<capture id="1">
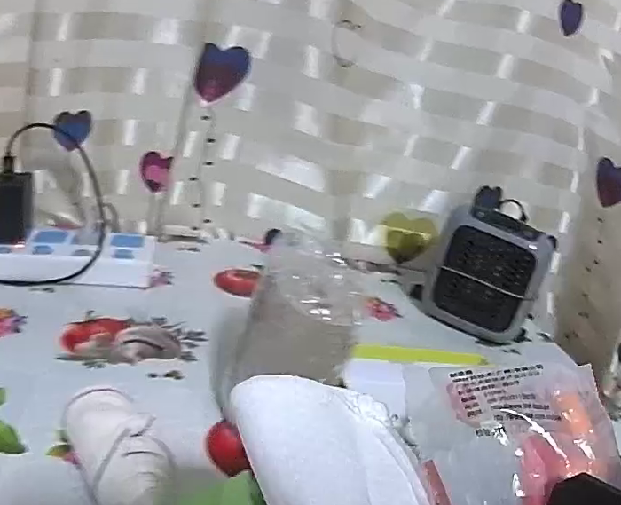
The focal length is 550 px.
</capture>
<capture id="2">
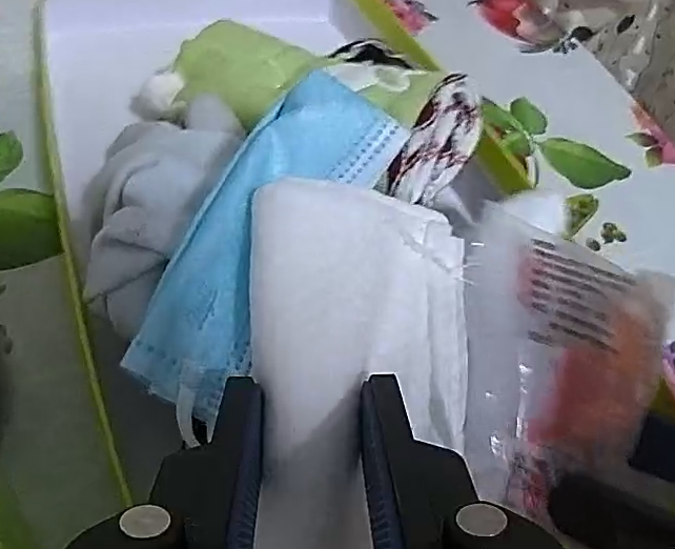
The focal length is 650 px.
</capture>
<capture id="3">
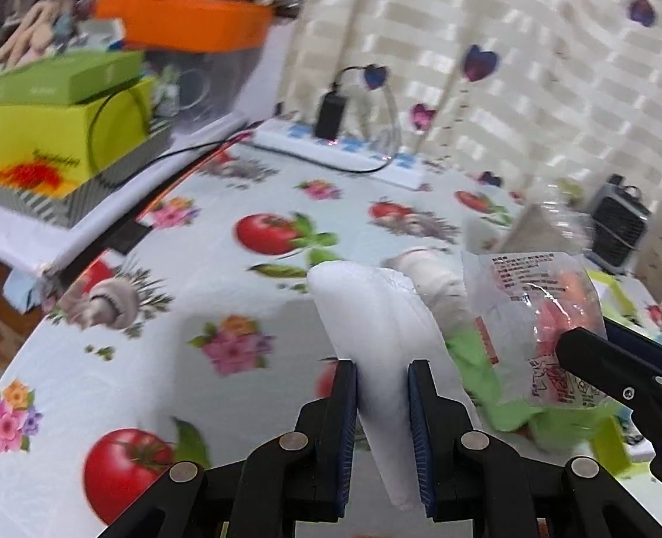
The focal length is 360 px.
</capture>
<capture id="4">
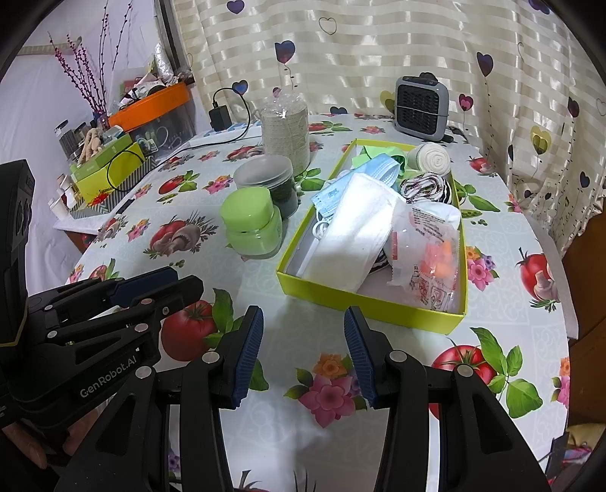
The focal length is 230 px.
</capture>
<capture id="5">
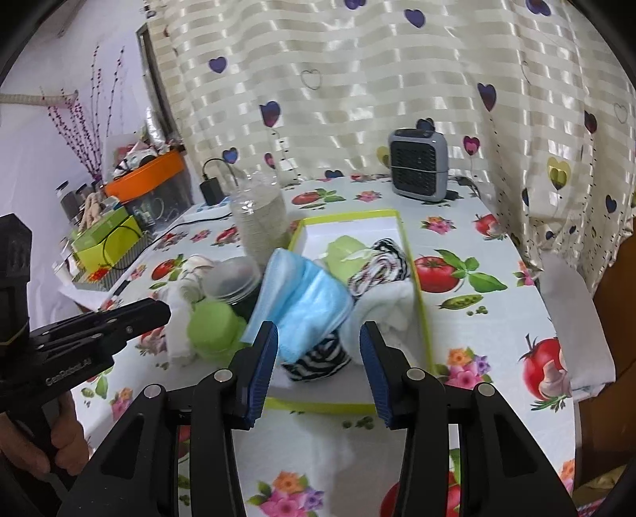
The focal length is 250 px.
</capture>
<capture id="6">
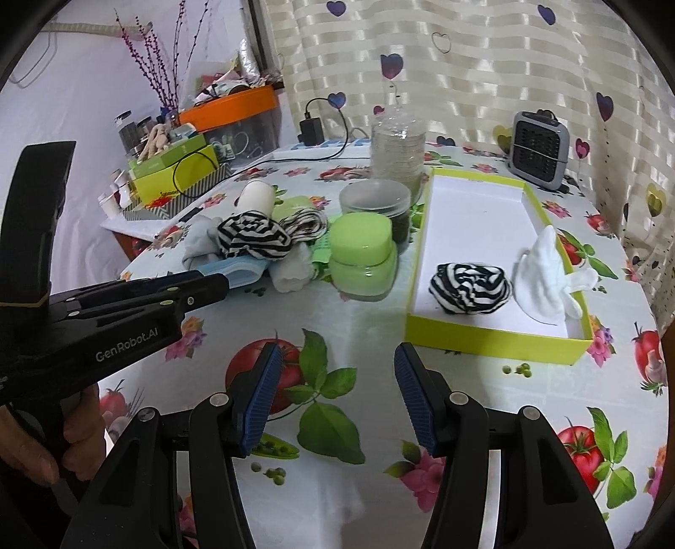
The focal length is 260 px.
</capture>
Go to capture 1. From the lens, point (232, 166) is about 62 cm away.
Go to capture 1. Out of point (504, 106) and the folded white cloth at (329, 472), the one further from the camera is point (504, 106).
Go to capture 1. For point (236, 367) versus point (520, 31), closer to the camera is point (236, 367).
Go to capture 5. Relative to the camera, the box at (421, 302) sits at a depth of 21 cm.
